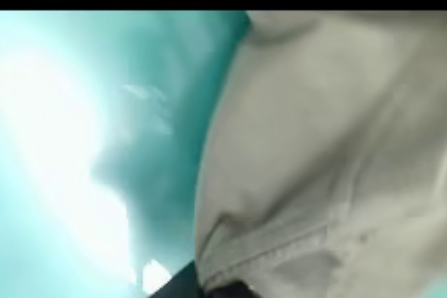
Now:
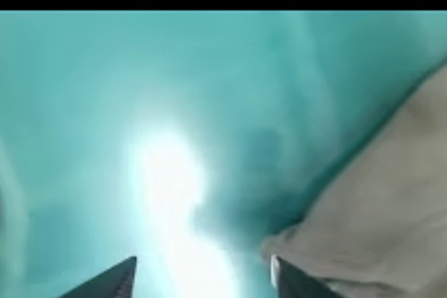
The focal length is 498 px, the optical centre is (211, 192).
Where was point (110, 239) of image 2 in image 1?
out of view
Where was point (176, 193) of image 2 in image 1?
out of view
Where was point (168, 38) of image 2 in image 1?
out of view
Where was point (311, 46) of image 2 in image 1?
out of view
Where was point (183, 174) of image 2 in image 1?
out of view
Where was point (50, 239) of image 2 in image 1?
out of view
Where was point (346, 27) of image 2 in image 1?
out of view
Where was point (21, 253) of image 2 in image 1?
out of view
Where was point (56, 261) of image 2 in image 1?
out of view
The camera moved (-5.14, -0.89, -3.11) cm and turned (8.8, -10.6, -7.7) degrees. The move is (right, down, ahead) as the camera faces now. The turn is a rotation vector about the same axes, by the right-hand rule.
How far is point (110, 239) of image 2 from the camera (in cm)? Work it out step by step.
Same point in image 1: out of view, so can't triangulate
Depth by eye ≈ 29.1 cm
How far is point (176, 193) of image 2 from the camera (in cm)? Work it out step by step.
Same point in image 1: out of view, so can't triangulate
Depth by eye ≈ 28.5 cm
